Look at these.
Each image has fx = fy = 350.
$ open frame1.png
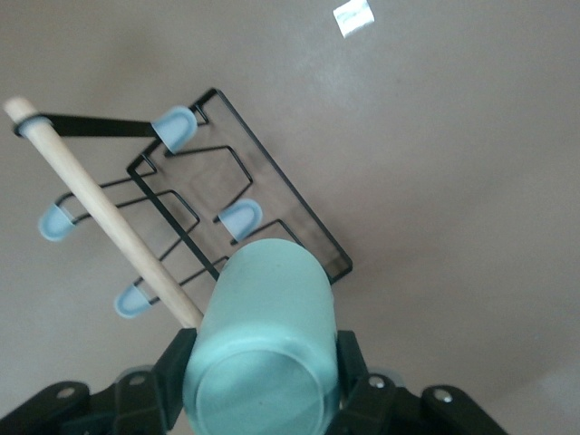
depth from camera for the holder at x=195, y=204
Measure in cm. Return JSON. {"result_cm": 37.2}
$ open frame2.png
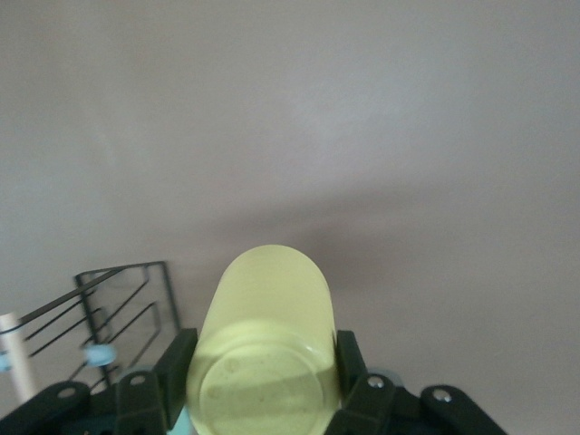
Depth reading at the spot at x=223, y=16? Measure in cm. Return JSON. {"result_cm": 40.2}
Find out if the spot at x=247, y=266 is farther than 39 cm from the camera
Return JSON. {"result": false}
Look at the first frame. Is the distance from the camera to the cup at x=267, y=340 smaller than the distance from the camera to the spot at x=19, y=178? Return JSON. {"result": true}
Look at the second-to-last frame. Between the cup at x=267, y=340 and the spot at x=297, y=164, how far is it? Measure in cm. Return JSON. {"result_cm": 25.4}
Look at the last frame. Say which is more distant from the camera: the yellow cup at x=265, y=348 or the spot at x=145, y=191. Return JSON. {"result": "spot at x=145, y=191"}
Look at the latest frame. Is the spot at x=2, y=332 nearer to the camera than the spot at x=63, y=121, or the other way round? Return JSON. {"result": "spot at x=2, y=332"}
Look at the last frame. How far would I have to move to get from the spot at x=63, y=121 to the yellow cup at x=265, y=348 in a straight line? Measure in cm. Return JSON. {"result_cm": 45.9}
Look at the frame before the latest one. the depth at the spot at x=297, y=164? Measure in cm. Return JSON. {"result_cm": 35.0}
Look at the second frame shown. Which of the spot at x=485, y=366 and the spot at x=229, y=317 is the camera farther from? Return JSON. {"result": "spot at x=485, y=366"}
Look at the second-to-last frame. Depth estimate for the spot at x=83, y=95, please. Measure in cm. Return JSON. {"result_cm": 36.5}
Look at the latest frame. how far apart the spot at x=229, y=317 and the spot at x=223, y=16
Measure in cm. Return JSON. {"result_cm": 38.5}
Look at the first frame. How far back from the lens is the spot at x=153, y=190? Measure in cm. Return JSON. {"result_cm": 37.5}
